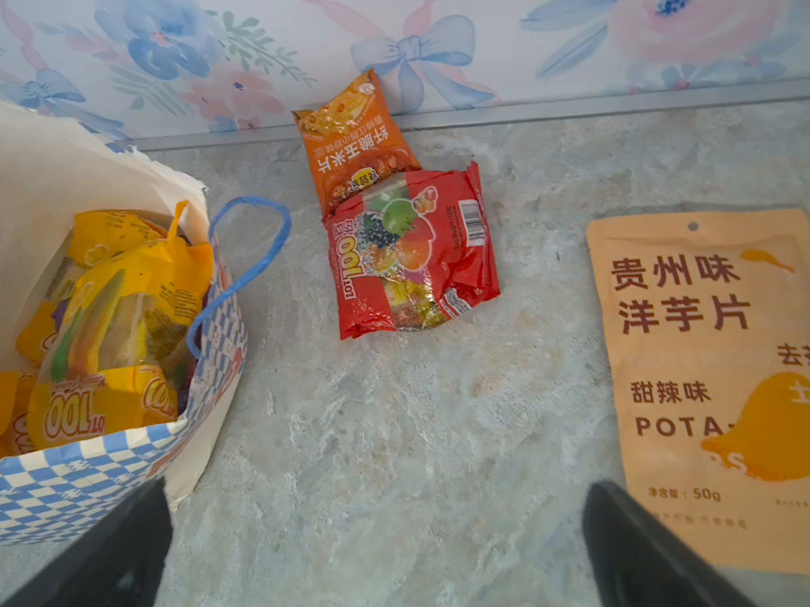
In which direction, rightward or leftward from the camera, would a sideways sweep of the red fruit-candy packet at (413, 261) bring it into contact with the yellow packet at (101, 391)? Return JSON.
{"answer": "leftward"}
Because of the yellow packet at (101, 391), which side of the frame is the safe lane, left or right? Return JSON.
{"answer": "right"}
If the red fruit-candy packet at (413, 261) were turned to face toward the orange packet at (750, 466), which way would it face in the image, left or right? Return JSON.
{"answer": "right"}
